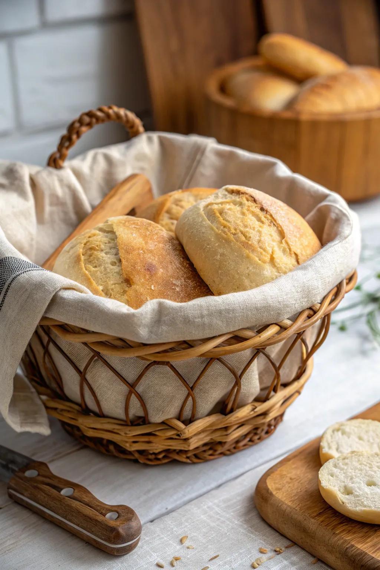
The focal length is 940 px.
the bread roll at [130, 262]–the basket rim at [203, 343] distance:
10 centimeters
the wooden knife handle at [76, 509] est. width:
3 centimeters
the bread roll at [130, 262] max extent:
12 centimeters
